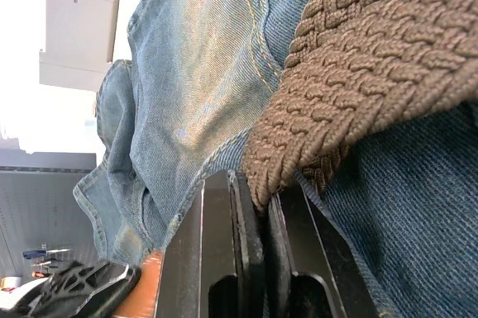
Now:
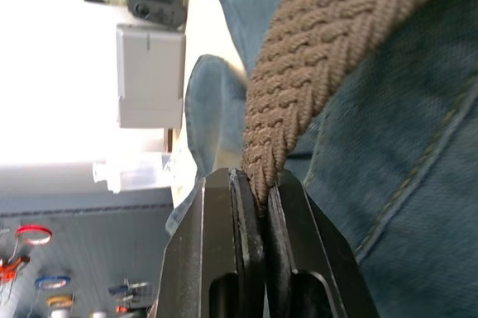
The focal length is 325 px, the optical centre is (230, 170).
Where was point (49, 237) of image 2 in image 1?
out of view
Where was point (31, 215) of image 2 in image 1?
out of view
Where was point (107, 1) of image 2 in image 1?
out of view
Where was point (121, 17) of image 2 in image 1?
out of view
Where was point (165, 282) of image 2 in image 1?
on the gripper
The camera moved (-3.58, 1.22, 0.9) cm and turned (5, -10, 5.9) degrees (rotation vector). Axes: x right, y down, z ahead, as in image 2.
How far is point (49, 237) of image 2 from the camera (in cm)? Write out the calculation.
Same point in image 1: out of view, so can't triangulate
Depth ~ 93.5 cm
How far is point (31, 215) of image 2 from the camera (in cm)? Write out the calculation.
Same point in image 1: out of view, so can't triangulate
Depth ~ 89.4 cm
